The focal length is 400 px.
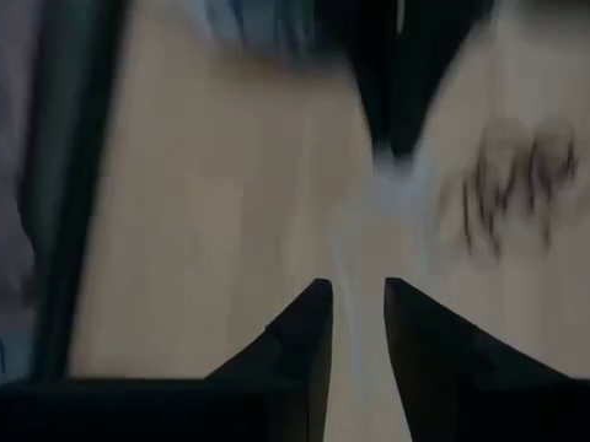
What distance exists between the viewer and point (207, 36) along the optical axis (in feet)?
1.120

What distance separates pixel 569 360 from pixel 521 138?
0.180m

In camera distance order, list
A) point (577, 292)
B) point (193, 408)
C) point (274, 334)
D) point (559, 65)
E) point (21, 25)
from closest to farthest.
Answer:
point (193, 408)
point (274, 334)
point (577, 292)
point (559, 65)
point (21, 25)

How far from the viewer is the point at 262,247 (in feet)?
1.072

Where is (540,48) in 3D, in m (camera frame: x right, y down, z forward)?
(0.215, -0.151, 0.331)

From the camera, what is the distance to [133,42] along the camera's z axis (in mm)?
375

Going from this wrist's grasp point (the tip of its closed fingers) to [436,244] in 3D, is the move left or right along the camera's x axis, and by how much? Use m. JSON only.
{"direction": "right", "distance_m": 0.096}

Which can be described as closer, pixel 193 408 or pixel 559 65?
pixel 193 408

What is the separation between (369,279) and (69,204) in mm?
253

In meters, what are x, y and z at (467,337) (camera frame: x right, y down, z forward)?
(0.031, 0.021, 0.068)

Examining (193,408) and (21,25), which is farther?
(21,25)

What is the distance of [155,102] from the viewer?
1.186ft

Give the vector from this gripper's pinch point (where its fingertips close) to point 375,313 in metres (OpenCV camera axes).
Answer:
(0.045, 0.053, 0.199)

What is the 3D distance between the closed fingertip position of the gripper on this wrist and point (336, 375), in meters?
0.218

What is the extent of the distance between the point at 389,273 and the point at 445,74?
0.171m

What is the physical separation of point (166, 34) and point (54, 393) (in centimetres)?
39.6

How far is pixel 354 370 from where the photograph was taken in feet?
0.989

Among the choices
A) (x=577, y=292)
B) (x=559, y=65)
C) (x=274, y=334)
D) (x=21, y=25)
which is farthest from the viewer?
(x=21, y=25)

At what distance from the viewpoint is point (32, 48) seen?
105.0 centimetres

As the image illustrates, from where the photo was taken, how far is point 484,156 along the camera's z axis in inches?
12.58

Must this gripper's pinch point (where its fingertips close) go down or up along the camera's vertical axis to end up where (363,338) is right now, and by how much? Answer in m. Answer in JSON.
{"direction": "down", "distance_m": 0.071}

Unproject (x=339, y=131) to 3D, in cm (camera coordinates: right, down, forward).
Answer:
(3.9, -7.6, 33.7)

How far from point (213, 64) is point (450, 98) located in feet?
0.693

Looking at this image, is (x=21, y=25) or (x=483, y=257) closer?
(x=483, y=257)

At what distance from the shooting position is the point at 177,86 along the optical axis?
36.2 cm

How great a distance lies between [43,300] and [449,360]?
1.146 feet

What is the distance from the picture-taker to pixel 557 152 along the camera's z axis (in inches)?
12.33
